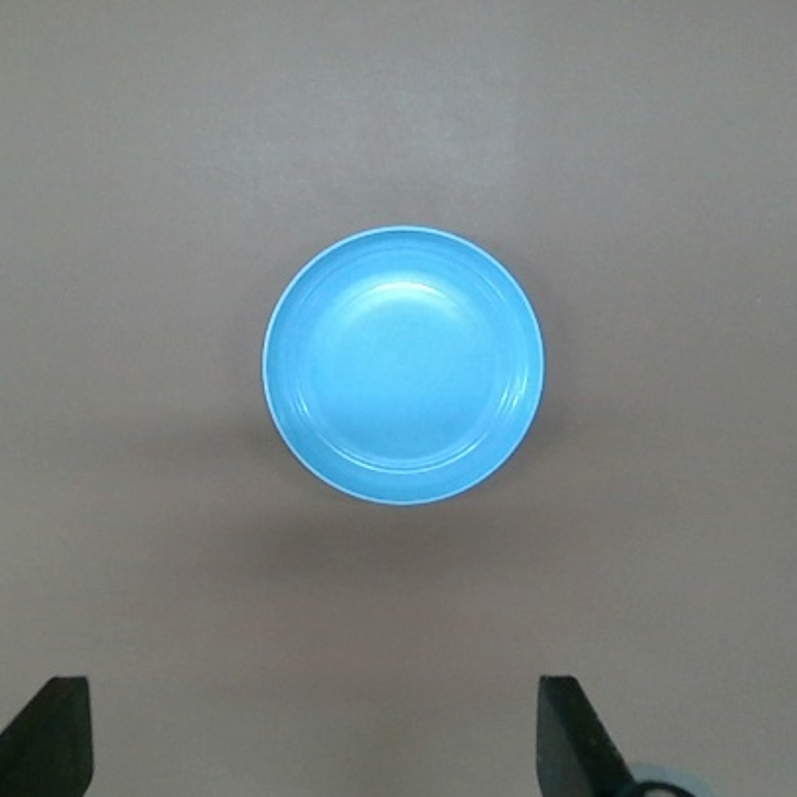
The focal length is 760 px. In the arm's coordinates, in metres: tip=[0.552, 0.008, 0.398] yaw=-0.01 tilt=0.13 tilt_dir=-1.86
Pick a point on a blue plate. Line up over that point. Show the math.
Blue plate: at (404, 367)
Spot straight below the gripper: (369, 377)
Offset right in the picture ≈ 0.025 m
Offset up in the picture ≈ 0.006 m
Picture right, in the arm's axes = (cos(yaw), sin(yaw)) = (cos(-0.01), sin(-0.01)) = (1.000, -0.010)
Picture up, in the arm's axes = (-sin(yaw), cos(yaw)) = (0.010, 1.000)
Move = offset right × picture right + offset up × picture up = 0.025 × (1.000, -0.010) + 0.006 × (0.010, 1.000) = (0.025, 0.006) m
Target = tip + move = (0.552, 0.008) + (0.025, 0.006) = (0.577, 0.014) m
Length of the move = √(0.025² + 0.006²) = 0.026 m
Lined up to begin with (within 0.02 m)? 0.026 ≥ 0.02, so no
